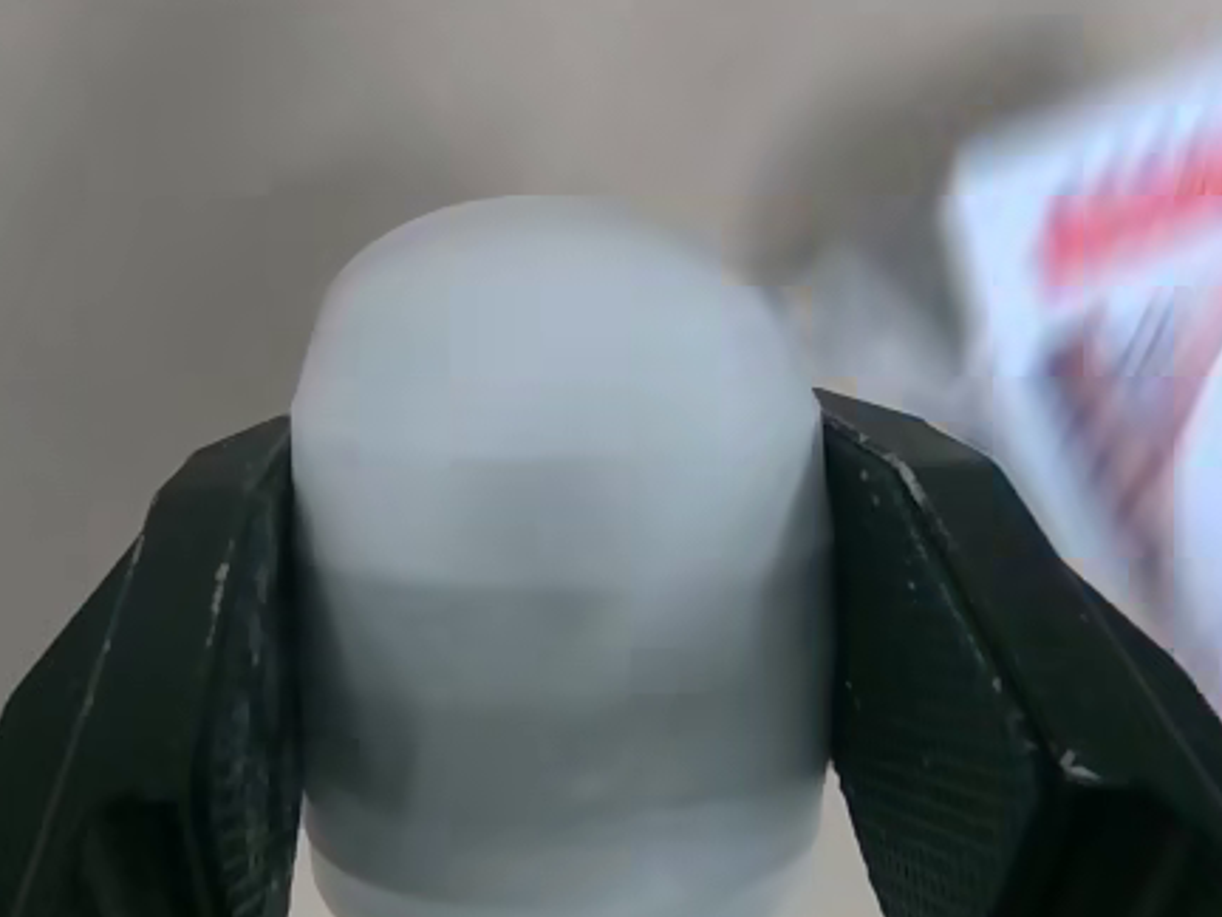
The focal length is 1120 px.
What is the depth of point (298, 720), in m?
0.08
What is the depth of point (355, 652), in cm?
7.7
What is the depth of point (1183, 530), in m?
0.12
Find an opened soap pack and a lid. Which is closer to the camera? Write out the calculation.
Opened soap pack: at (1214, 301), depth ≈ 11.6 cm
Lid: at (550, 590), depth ≈ 7.3 cm
Depths: 7.3 < 11.6
Answer: lid
